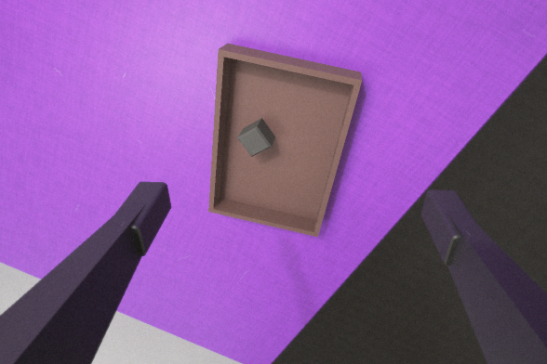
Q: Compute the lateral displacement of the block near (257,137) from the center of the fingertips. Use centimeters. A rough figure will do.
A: In the left-right direction, the block near (257,137) is displaced from the claw by 3 cm to the left.
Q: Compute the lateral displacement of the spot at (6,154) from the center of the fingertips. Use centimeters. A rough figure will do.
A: In the left-right direction, the spot at (6,154) is displaced from the claw by 26 cm to the left.
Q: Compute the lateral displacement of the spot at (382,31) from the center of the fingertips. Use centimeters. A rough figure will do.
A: In the left-right direction, the spot at (382,31) is displaced from the claw by 5 cm to the right.
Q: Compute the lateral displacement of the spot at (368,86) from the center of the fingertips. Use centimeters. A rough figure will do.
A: In the left-right direction, the spot at (368,86) is displaced from the claw by 5 cm to the right.
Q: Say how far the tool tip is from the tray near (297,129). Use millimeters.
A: Straight-line range from the fingertips to the tray near (297,129): 131 mm.
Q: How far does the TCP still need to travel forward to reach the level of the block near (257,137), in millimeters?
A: Along the gripper's pointing direction, the block near (257,137) lies ahead of the fingertips by 113 mm.
